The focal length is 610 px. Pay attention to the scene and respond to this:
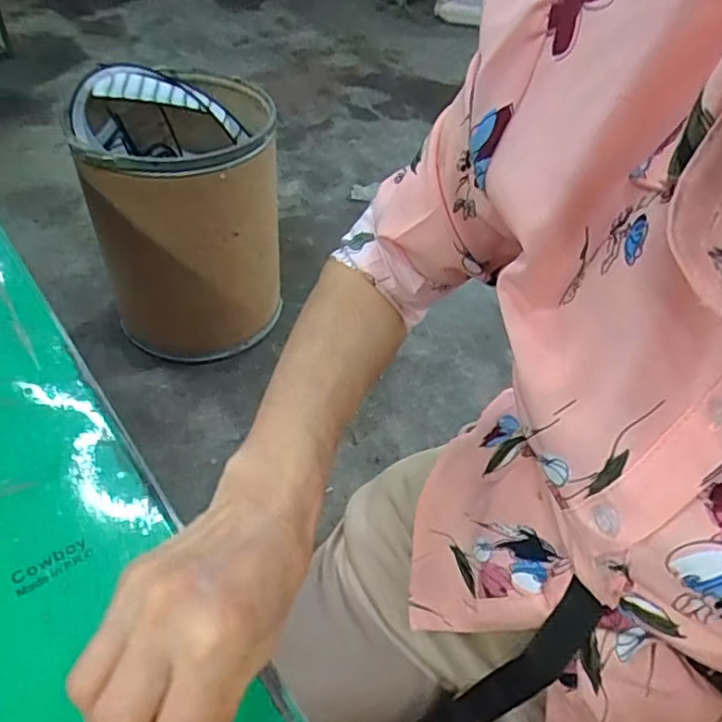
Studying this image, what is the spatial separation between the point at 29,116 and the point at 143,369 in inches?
64.04

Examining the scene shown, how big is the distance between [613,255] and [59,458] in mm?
358

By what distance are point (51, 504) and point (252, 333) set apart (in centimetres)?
104.2

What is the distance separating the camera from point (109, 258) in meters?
1.217

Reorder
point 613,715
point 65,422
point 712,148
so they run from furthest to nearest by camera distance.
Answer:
1. point 65,422
2. point 613,715
3. point 712,148

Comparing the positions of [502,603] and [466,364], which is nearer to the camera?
[502,603]

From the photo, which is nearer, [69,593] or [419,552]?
[69,593]

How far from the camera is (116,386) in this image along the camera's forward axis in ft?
4.254

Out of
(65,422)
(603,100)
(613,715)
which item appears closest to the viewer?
(603,100)

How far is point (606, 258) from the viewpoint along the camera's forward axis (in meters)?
0.218

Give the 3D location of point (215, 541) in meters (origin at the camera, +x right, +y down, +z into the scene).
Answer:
(-0.059, 0.073, 0.245)

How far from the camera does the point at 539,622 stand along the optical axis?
1.180ft

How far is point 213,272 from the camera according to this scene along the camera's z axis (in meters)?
1.215

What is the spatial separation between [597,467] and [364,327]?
0.161 meters

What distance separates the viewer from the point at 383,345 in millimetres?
350

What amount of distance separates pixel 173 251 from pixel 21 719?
93.8 centimetres

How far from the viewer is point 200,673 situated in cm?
21.0

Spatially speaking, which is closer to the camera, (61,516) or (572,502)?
(572,502)

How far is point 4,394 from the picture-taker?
1.403ft

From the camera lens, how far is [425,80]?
2.669m

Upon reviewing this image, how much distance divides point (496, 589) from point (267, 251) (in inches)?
39.28

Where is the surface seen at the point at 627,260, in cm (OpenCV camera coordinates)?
(9.2, -3.5, 20.9)

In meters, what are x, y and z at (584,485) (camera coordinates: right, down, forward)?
(0.085, 0.047, 0.230)
